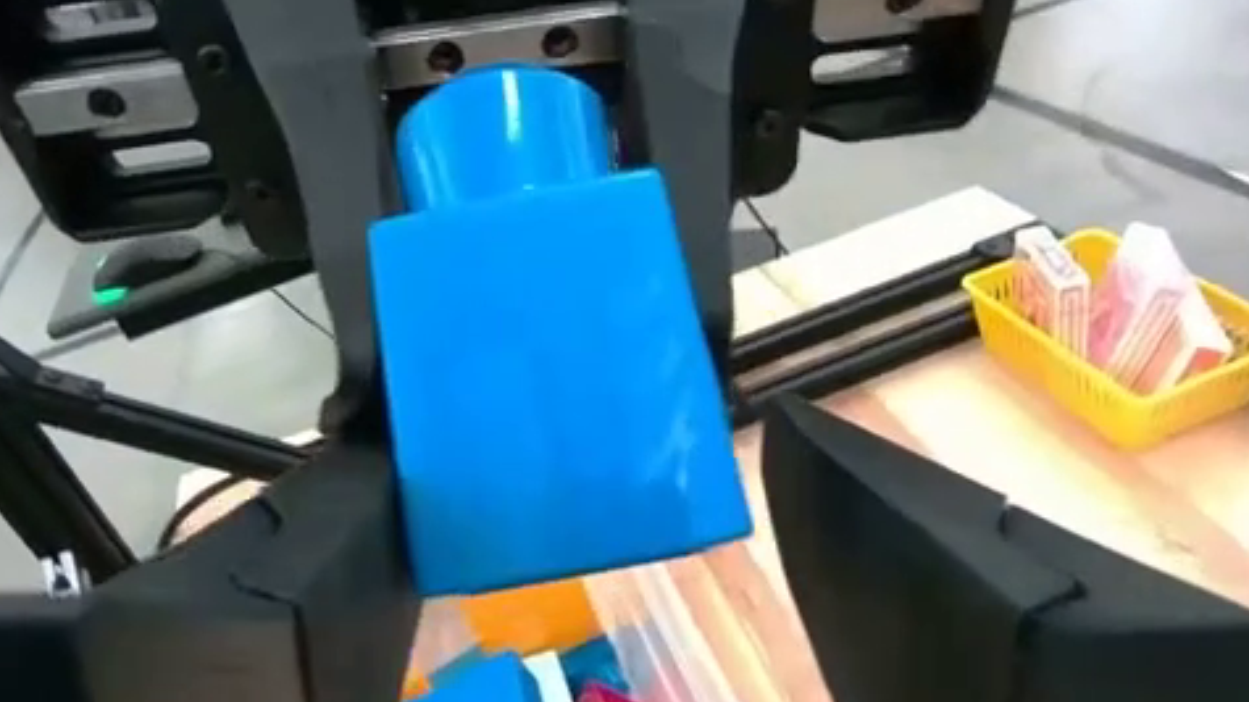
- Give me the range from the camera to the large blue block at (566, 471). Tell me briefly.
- From the lens, the large blue block at (566, 471) is about 8.3 cm away.
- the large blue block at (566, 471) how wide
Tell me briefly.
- To fit around the large blue block at (566, 471), the fingers should spread 3.2 cm.
